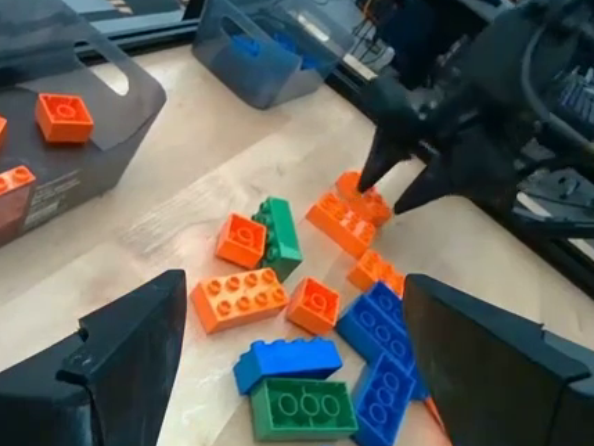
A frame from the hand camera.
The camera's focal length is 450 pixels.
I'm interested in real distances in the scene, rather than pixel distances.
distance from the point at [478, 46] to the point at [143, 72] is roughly 24.4 centimeters
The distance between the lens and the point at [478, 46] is 33.6 centimeters.
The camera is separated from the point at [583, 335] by 58.5 centimeters.
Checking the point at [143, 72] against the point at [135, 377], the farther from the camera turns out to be the point at [143, 72].
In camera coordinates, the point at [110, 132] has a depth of 34.0 centimeters.
